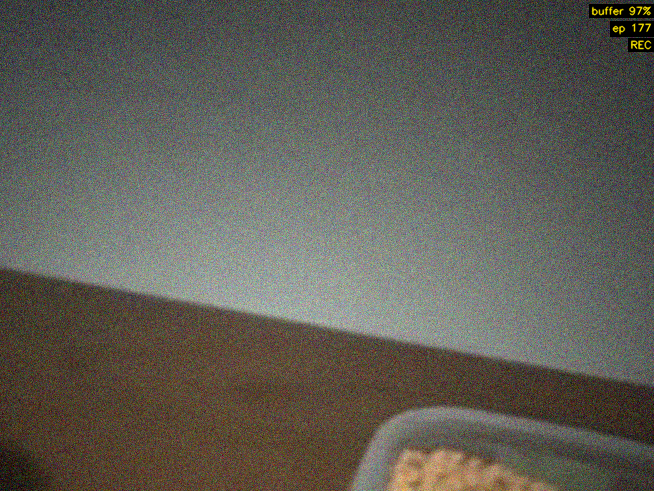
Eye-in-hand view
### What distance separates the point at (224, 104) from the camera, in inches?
About 24 inches.

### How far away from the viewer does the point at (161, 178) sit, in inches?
Depth: 25 inches.

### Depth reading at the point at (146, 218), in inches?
26 inches.

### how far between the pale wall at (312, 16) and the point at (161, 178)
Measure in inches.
I get 6 inches.

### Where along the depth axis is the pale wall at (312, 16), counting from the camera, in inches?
I'd say 23 inches.

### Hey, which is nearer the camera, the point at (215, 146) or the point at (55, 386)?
The point at (55, 386) is nearer the lens.

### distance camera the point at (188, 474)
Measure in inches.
I'd estimate 19 inches.

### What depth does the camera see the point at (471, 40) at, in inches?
23 inches or so.

